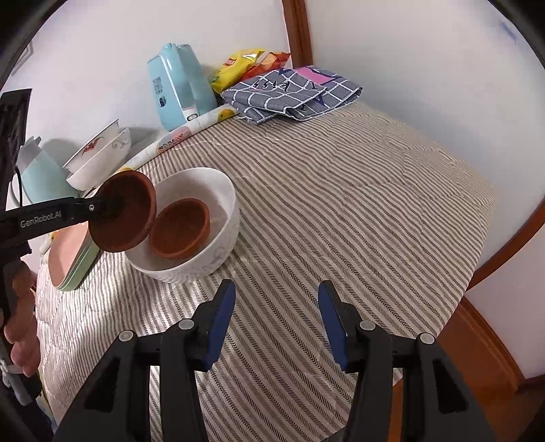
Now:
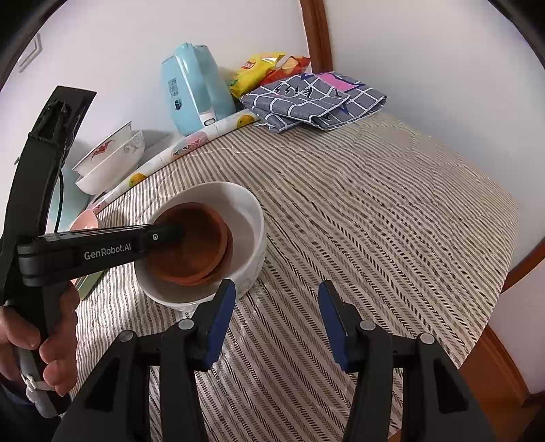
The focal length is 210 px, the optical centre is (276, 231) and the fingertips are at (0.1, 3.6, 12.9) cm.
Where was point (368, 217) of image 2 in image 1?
[337, 195]
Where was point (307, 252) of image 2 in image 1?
[278, 228]
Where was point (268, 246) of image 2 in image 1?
[242, 223]
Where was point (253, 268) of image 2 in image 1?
[227, 240]
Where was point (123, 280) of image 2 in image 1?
[113, 266]
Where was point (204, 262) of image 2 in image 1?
[184, 237]
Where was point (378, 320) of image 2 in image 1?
[348, 289]
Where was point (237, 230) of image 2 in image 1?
[214, 211]
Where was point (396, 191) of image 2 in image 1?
[365, 173]
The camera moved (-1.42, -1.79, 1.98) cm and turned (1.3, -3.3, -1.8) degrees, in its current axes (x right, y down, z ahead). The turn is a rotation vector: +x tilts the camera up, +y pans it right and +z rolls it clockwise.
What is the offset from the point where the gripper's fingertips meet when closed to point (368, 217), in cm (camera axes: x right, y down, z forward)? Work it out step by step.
In image 1: (337, 195)
Lens distortion: too large to triangulate
Estimated depth ≈ 21.2 cm
Right of the camera ≈ 9.9 cm
Down from the camera ≈ -1.6 cm
From the fingertips = (right, down, depth) - fingertips = (9.9, -1.6, 21.2) - (0.1, 3.6, 12.9) = (9.8, -5.2, 8.3) cm
If I closed now, would that point be between the fingertips? no
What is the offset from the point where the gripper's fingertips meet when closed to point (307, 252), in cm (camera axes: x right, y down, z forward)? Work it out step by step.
In image 1: (278, 228)
Lens distortion: small
Without the rotation = (278, 228) rotated by (-1.3, 3.3, 1.8) degrees = (290, 233)
Shift in y = 233 - 252 = -19 px
Pixels from centre = 233 - 231 = 2 px
Depth = (focal length · move down - pixels from centre · move ahead) / shift = (210 · (-1.79) - 2 · 1.98) / (-19) = (-375.9 - 3.96) / (-19) = -379.86 / (-19) = 20.0 cm
Right of the camera = (x - centre x) · depth / focal length = (307 - 276) · 20.0 / 210 = 3.0 cm
Down from the camera = (y - centre y) · depth / focal length = (252 - 231) · 20.0 / 210 = 2.0 cm
From the fingertips = (right, down, depth) - fingertips = (3.0, 2.0, 20.0) - (0.1, 3.6, 12.9) = (2.9, -1.6, 7.1) cm
If I closed now, would that point be between the fingertips? no
